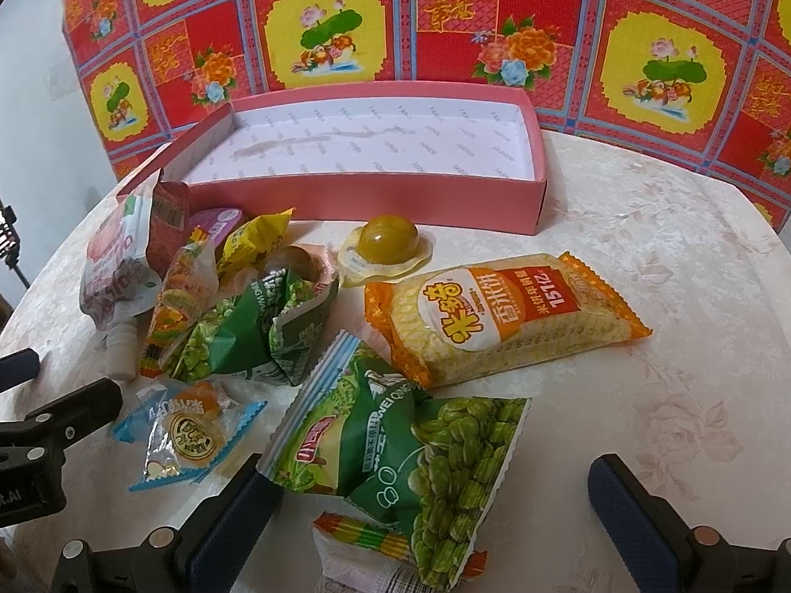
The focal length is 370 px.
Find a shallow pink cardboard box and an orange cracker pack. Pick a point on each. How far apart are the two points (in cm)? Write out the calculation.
Shallow pink cardboard box: pixel (451, 154), depth ≈ 22.8 cm
Orange cracker pack: pixel (451, 326), depth ≈ 11.9 cm
Difference across the image ≈ 12.6 cm
Depth difference = 22.8 - 11.9 = 10.9 cm
Distance = √(difference across the image² + depth difference²) = √(12.6² + 10.9²) = 16.7 cm
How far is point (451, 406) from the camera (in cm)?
9.6
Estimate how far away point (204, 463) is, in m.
0.085
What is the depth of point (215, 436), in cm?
9.4
